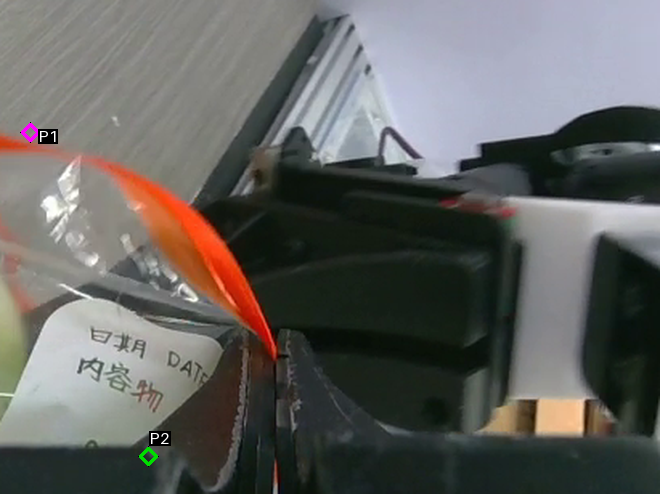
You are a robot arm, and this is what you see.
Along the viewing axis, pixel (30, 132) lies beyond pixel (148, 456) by 13.7 inches.
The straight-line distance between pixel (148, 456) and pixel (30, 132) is 15.7 inches.
